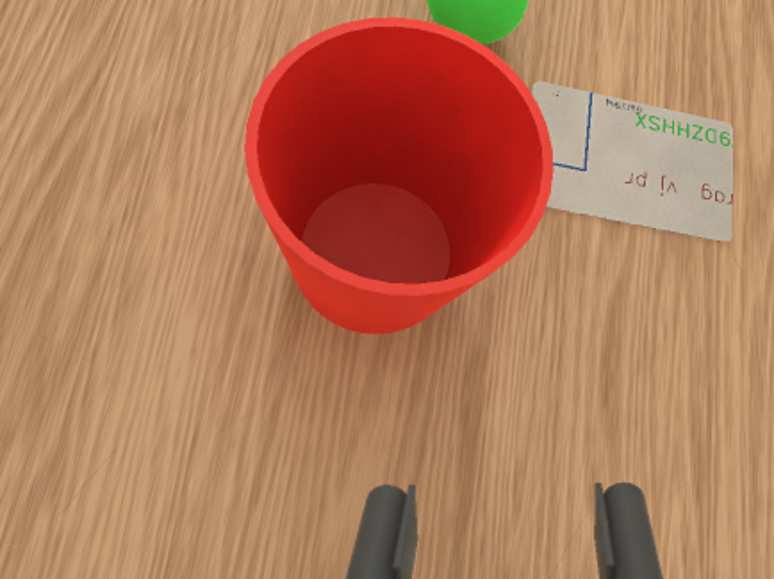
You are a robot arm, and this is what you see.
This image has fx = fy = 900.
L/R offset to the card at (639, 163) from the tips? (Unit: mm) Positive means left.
-51
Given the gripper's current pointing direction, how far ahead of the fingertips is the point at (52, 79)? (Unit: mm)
161
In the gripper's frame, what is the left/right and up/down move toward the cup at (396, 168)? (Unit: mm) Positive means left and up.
(+40, +31)
